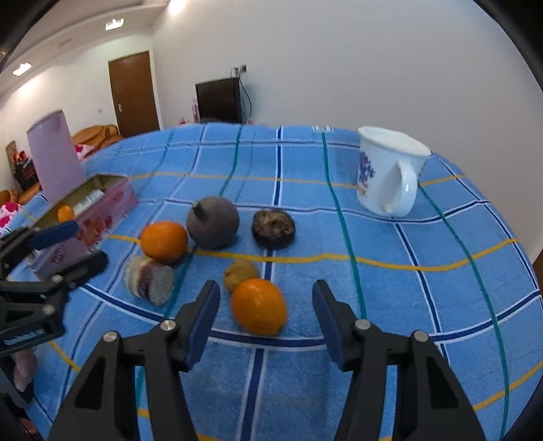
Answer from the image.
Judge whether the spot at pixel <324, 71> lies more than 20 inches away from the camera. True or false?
True.
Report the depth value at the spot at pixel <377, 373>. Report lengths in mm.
44 millimeters or so.
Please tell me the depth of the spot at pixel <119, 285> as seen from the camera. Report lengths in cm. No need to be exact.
Close to 16 centimeters.
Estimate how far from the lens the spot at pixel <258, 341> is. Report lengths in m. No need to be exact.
About 0.13 meters from the camera.
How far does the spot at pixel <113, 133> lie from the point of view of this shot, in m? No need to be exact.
About 2.69 meters from the camera.
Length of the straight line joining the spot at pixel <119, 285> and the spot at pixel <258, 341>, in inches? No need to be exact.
The distance is about 6 inches.
